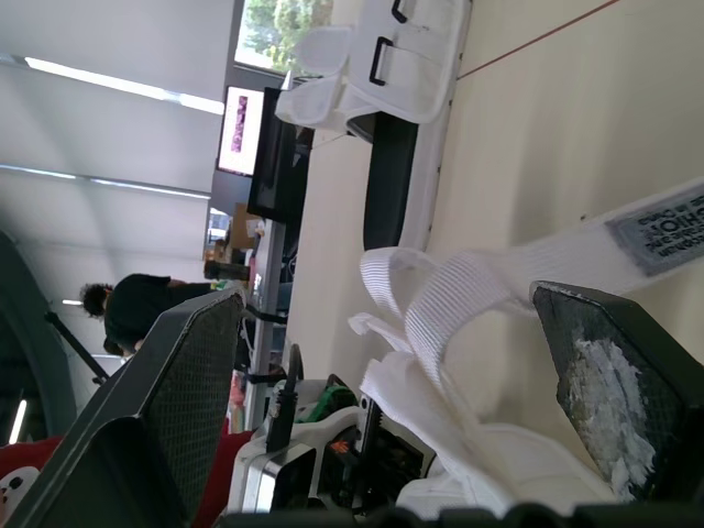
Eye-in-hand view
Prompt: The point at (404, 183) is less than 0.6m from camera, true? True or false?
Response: true

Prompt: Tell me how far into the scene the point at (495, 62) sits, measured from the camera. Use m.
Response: ~0.263m

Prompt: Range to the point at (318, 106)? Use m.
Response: ~0.410m

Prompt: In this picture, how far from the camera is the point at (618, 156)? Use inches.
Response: ~6.7in

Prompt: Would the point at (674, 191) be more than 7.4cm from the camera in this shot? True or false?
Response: true

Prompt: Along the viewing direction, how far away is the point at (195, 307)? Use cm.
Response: ~8.3cm

